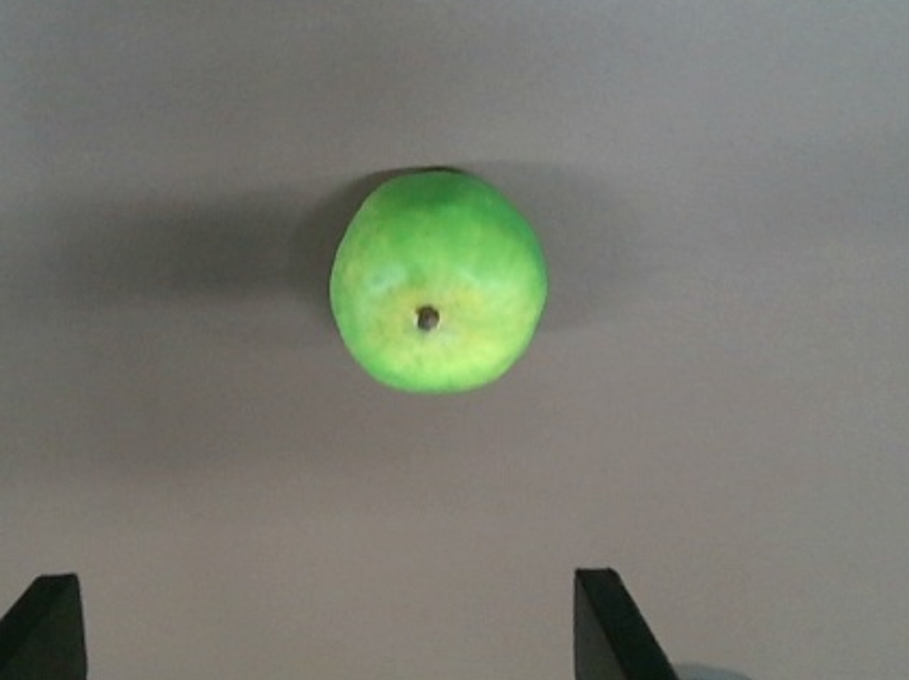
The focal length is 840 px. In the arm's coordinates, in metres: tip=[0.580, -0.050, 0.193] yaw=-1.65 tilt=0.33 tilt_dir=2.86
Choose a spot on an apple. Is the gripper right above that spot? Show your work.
Apple: pixel (438, 282)
Where the gripper would land: (374, 289)
Error right in the image ≈ 0.022 m
Error up in the image ≈ 0.004 m
Image right, in the arm's axes = (cos(yaw), sin(yaw)) = (cos(-1.65), sin(-1.65)) = (-0.079, -0.997)
Image up, in the arm's axes = (-sin(yaw), cos(yaw)) = (0.997, -0.079)
Move = error right × image right + error up × image up = 0.022 × (-0.079, -0.997) + 0.004 × (0.997, -0.079) = (0.002, -0.022) m
New position = tip + move = (0.580, -0.050) + (0.002, -0.022) = (0.582, -0.072) m
Length of the move = √(0.002² + (-0.022)²) = 0.022 m
Lined up (within 0.02 m)? 0.022 ≥ 0.02, so no
